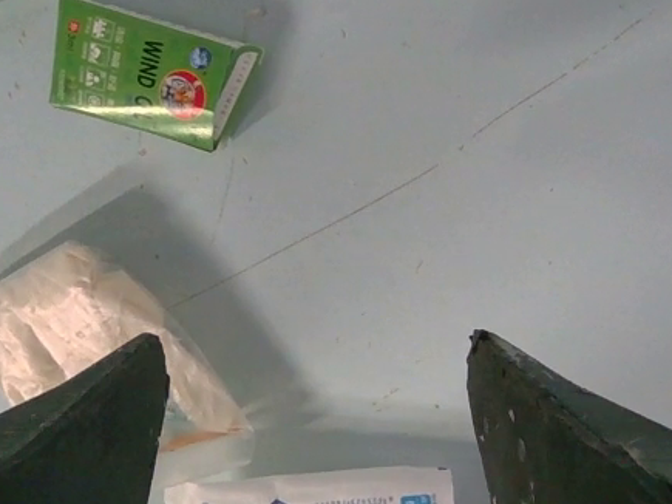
(1) How wide does the green label seen at (x=145, y=73) measure? Measure in centimetres. Leave out the unit.
Solution: 3.3
(2) how long is the thing, the green label seen at (x=145, y=73)
Measure in centimetres. Leave out the unit.
Solution: 6.0
